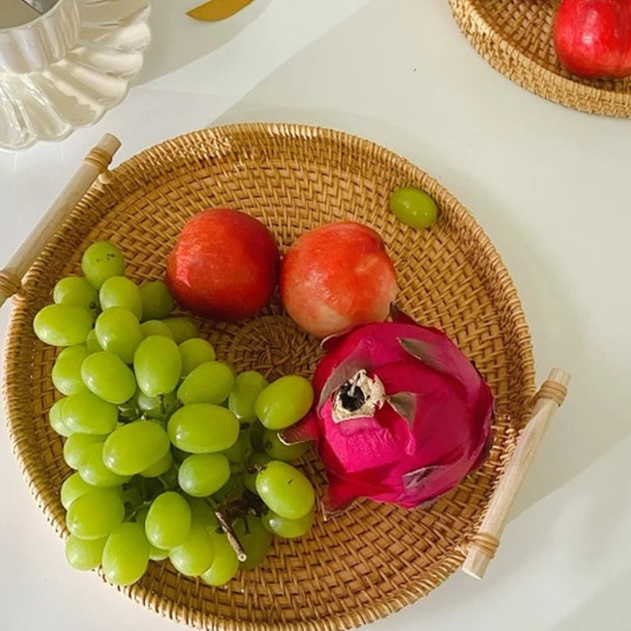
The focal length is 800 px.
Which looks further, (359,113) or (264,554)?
(359,113)

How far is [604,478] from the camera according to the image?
0.67m

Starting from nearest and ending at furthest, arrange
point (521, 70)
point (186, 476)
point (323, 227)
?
1. point (186, 476)
2. point (323, 227)
3. point (521, 70)

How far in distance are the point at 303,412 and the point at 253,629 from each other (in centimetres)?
16

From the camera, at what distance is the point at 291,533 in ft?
1.85

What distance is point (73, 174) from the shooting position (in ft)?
2.37

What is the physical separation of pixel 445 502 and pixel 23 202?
0.45 metres

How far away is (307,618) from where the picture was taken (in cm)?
58

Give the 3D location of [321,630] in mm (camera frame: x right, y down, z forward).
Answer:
(4, 223, 564)

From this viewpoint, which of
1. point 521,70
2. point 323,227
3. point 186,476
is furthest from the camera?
point 521,70

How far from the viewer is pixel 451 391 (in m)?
0.52

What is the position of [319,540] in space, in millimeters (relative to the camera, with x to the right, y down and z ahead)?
(3, 173, 612)

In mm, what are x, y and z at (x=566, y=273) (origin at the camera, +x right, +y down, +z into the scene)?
(226, -38, 729)

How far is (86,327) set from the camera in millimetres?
575

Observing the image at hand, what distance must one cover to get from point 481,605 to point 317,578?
13 centimetres

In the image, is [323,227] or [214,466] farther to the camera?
[323,227]

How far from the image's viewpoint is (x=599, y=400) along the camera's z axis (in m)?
0.69

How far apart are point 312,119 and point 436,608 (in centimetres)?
45

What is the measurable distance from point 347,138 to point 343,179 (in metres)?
0.04

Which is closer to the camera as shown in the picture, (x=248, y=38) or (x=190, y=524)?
(x=190, y=524)

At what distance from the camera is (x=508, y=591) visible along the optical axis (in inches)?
24.9

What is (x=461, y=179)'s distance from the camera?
75cm

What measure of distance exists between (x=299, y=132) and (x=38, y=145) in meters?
0.24
